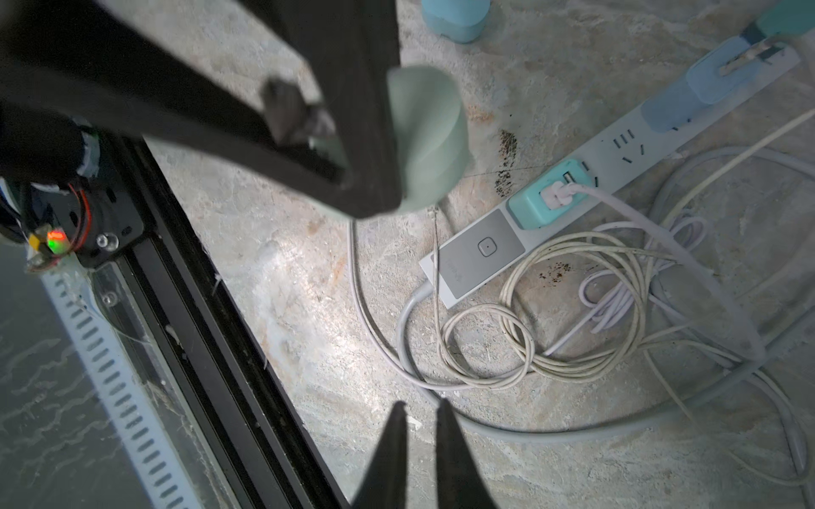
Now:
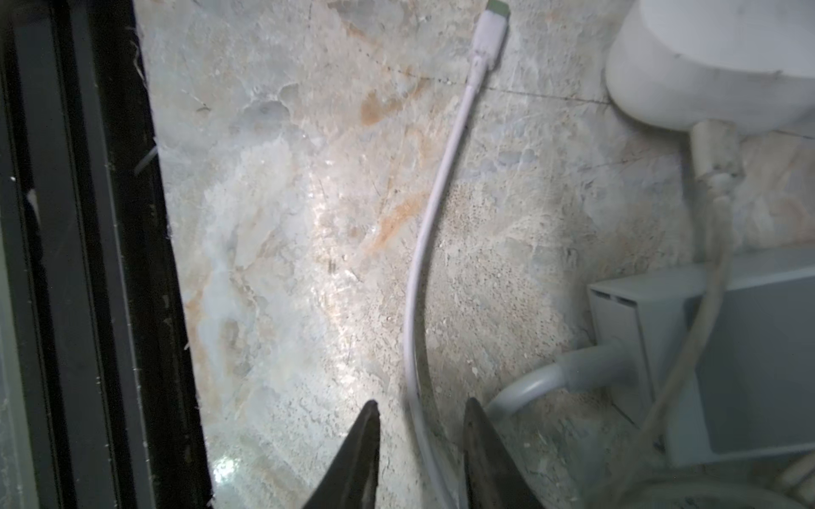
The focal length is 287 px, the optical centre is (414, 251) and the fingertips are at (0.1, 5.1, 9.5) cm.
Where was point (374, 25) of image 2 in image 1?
[301, 194]
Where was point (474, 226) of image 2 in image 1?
[370, 257]
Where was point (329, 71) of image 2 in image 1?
[289, 219]
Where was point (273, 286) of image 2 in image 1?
[297, 318]
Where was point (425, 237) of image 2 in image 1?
[352, 269]
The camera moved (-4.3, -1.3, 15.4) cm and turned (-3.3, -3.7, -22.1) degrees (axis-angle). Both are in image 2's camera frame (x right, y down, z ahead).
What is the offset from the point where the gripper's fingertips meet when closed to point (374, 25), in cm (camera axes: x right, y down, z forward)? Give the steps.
Match in image 1: (301, 194)
Lens distortion: small
With the camera's turn undone = (301, 194) rotated by (3.3, 3.7, 22.1) degrees = (352, 143)
Parallax in y = 143 − 25 = 118 px
Pixels from centre = 143 − 251 = -108 px
Depth = (focal length × move down − pixels from centre × move ahead) / parallax = (287 × (-1.3) − (-108) × 15.4) / 118 = (-373.1 − (-1663.2)) / 118 = 1290.1 / 118 = 10.9 cm
Right of the camera ≈ -1.5 cm
Down from the camera ≈ -8.0 cm
From the fingertips = (right, down, depth) − fingertips = (-1.5, -8.0, 10.9) − (0.1, 5.1, 9.5) = (-1.6, -13.1, 1.4) cm
Is that point where the fingertips would close? no
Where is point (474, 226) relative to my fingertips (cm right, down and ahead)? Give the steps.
Match in image 1: (370, 257)
Lens distortion: small
With the camera's turn undone = (370, 257) rotated by (3.3, 3.7, 22.1) degrees = (392, 227)
Parallax in x = 392 − 474 = -82 px
Pixels from centre = 392 − 414 = -22 px
Depth = (focal length × move right − pixels from centre × move ahead) / parallax = (287 × (-4.3) − (-22) × 15.4) / (-82) = (-1234.1 − (-338.8)) / (-82) = -895.3 / (-82) = 10.9 cm
Right of the camera = (x − centre x) × depth / focal length = (474 − 414) × 10.9 / 287 = 2.3 cm
Down from the camera = (y − centre y) × depth / focal length = (226 − 251) × 10.9 / 287 = -0.9 cm
From the fingertips = (right, down, depth) − fingertips = (2.3, -0.9, 10.9) − (0.1, 5.1, 9.5) = (2.2, -6.0, 1.4) cm
Is that point where the fingertips would close? no
